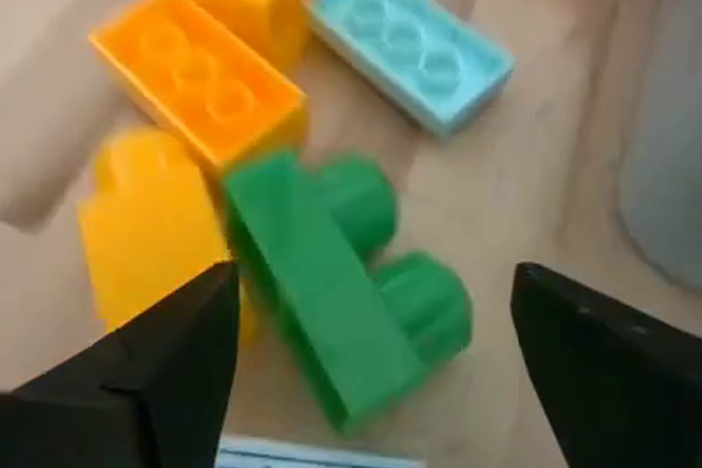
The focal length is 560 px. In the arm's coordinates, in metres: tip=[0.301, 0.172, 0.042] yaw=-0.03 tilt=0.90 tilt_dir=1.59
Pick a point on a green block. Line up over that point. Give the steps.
Green block: pixel (351, 292)
Where the gripper would land: (380, 303)
Offset right in the image ≈ -0.006 m
Offset up in the image ≈ 0.002 m
Image right, in the arm's axes = (cos(yaw), sin(yaw)) = (cos(-0.03), sin(-0.03)) = (1.000, -0.030)
Image up, in the arm's axes = (-sin(yaw), cos(yaw)) = (0.030, 1.000)
Move = offset right · image right + offset up · image up = -0.006 · (1.000, -0.030) + 0.002 · (0.030, 1.000) = (-0.006, 0.002) m
Goal = tip + move = (0.301, 0.172) + (-0.006, 0.002) = (0.295, 0.174) m
Length of the move = √((-0.006)² + 0.002²) = 0.006 m
Lined up before moving (within 0.02 m)? 0.006 < 0.02, so yes
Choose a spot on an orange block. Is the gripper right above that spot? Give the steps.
Orange block: pixel (195, 75)
Where the gripper would land: (380, 303)
Offset right in the image ≈ -0.049 m
Offset up in the image ≈ 0.069 m
Image right, in the arm's axes = (cos(yaw), sin(yaw)) = (cos(-0.03), sin(-0.03)) = (1.000, -0.030)
Image up, in the arm's axes = (-sin(yaw), cos(yaw)) = (0.030, 1.000)
Move = offset right · image right + offset up · image up = -0.049 · (1.000, -0.030) + 0.069 · (0.030, 1.000) = (-0.047, 0.070) m
Goal = tip + move = (0.301, 0.172) + (-0.047, 0.070) = (0.254, 0.242) m
Length of the move = √((-0.047)² + 0.070²) = 0.084 m
Lined up (within 0.02 m)? 0.084 ≥ 0.02, so no
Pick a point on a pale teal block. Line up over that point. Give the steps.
Pale teal block: pixel (408, 40)
Where the gripper would land: (380, 303)
Offset right in the image ≈ 0.013 m
Offset up in the image ≈ 0.089 m
Image right, in the arm's axes = (cos(yaw), sin(yaw)) = (cos(-0.03), sin(-0.03)) = (1.000, -0.030)
Image up, in the arm's axes = (-sin(yaw), cos(yaw)) = (0.030, 1.000)
Move = offset right · image right + offset up · image up = 0.013 · (1.000, -0.030) + 0.089 · (0.030, 1.000) = (0.016, 0.089) m
Goal = tip + move = (0.301, 0.172) + (0.016, 0.089) = (0.317, 0.261) m
Length of the move = √(0.016² + 0.089²) = 0.090 m
Lined up before moving (within 0.02 m)? 0.090 ≥ 0.02, so no
